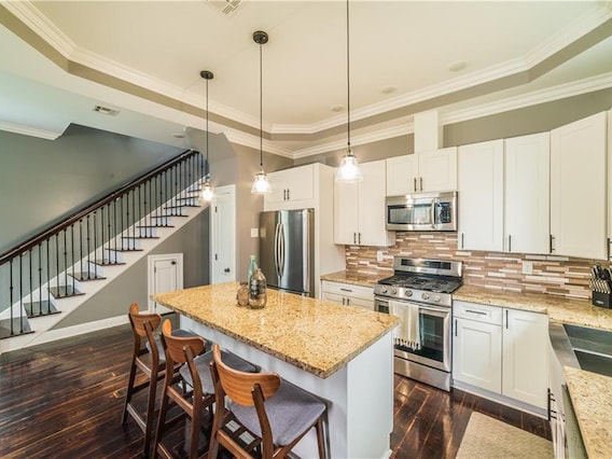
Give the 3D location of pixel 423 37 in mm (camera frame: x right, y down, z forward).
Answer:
(927, -1512, 2160)

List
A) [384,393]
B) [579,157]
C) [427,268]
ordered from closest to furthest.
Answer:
[384,393] < [579,157] < [427,268]

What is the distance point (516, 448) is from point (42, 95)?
17.8 feet

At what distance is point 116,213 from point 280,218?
11.4 ft

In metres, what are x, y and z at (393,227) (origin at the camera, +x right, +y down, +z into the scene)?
(1.06, -0.02, 3.30)

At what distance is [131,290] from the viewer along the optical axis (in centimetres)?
462

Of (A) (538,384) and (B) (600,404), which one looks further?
(A) (538,384)

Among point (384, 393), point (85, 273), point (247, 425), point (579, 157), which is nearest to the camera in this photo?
point (247, 425)

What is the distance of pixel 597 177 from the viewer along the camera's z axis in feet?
6.87

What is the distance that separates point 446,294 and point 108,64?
382 centimetres

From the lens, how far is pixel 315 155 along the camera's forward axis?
4.45 m

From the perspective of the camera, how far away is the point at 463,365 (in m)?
2.61

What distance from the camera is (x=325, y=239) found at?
3.74m

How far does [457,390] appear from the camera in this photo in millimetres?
2682

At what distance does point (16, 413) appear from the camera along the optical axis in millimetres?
2326

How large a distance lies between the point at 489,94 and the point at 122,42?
330 cm

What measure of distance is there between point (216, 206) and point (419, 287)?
121 inches

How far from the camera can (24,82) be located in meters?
2.70

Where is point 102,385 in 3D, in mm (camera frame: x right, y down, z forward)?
(-2059, 1578, 2745)

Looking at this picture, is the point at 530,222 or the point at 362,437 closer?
the point at 362,437

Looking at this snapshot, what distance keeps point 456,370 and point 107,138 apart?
21.3ft

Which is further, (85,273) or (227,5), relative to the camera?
(85,273)

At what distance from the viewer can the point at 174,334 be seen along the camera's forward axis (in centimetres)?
230
